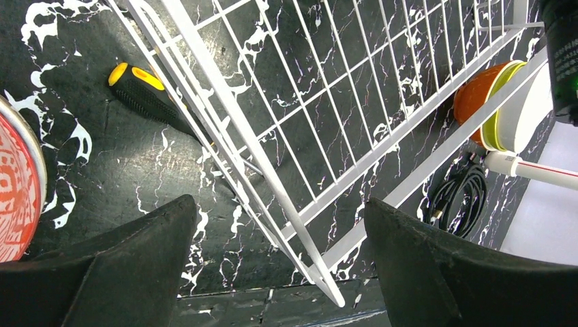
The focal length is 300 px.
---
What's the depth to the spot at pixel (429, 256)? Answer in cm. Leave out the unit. 8.2
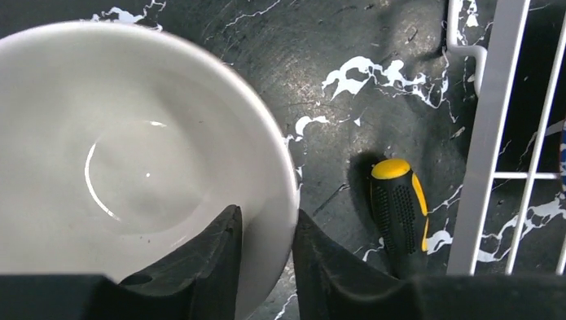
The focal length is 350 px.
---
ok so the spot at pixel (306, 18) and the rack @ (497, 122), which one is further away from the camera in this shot spot at pixel (306, 18)
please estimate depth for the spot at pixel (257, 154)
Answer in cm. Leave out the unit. 12.9
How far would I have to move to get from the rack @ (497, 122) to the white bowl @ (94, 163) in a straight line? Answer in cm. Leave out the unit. 16.3
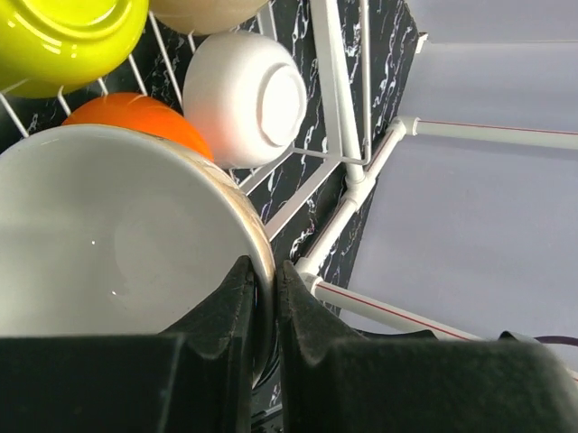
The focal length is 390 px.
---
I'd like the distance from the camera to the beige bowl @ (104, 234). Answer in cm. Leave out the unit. 18.3
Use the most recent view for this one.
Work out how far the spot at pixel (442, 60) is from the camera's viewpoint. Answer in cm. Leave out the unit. 80.8
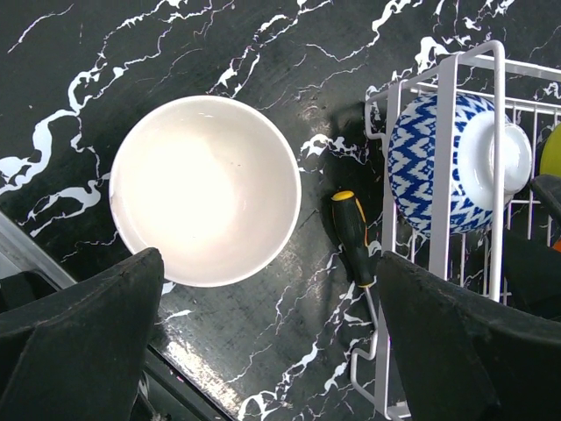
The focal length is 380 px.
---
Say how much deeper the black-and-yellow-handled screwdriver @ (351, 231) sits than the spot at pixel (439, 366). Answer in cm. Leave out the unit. 21.7
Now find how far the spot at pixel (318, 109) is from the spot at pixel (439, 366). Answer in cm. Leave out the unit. 26.1
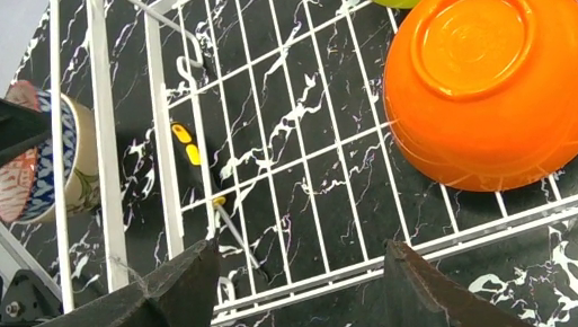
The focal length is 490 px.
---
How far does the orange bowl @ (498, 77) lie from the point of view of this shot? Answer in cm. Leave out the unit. 20.7
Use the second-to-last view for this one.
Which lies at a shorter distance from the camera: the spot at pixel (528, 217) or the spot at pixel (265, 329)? spot at pixel (265, 329)
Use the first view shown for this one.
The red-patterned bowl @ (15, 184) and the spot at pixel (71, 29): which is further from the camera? spot at pixel (71, 29)
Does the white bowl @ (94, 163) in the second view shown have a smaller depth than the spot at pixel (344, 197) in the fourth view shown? Yes.
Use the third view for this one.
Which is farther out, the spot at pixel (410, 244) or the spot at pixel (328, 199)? spot at pixel (410, 244)
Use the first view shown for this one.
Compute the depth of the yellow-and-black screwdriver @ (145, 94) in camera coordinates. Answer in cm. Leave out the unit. 19.3
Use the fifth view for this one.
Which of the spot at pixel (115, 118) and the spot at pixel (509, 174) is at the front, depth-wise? spot at pixel (509, 174)
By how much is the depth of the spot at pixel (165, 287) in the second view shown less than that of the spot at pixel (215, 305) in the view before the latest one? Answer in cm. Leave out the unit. 23.0
